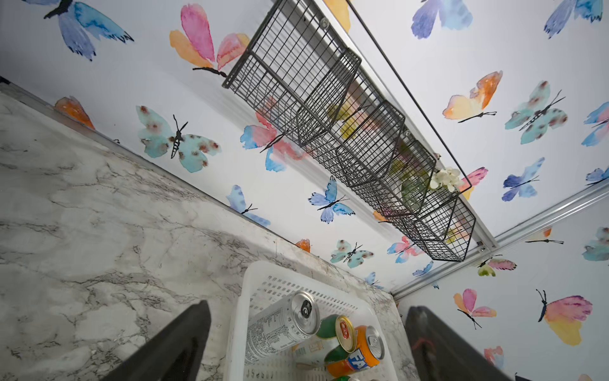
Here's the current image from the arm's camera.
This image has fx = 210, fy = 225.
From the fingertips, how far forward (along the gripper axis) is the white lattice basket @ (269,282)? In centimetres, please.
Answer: ~19.5 cm
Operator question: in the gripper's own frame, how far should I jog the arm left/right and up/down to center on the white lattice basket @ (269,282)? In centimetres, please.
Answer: 6.3 cm left, then 19.7 cm down
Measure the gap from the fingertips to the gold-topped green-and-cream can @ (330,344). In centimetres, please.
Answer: ~31.4 cm
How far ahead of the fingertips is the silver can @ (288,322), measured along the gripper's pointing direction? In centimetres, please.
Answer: ~10.9 cm
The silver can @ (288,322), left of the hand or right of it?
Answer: left
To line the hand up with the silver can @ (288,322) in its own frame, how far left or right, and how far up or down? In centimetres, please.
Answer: 2.3 cm left, then 16.6 cm down
